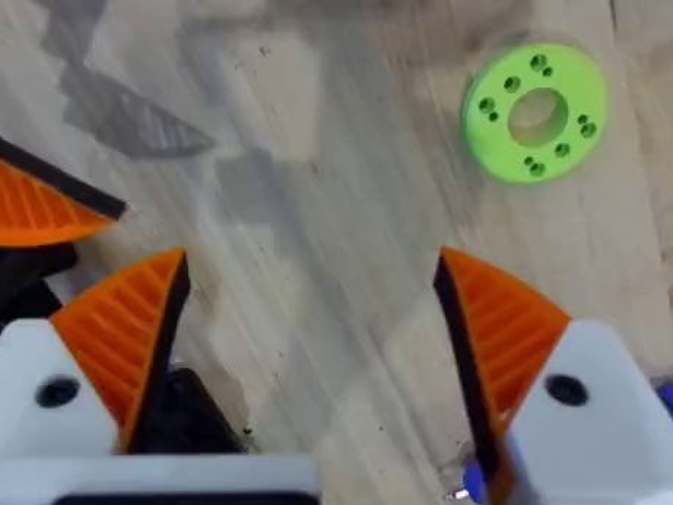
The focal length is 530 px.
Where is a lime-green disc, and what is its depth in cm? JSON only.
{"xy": [532, 158], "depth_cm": 35.0}
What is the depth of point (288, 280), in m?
0.42
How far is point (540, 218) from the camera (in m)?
0.39
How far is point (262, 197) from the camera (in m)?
0.39
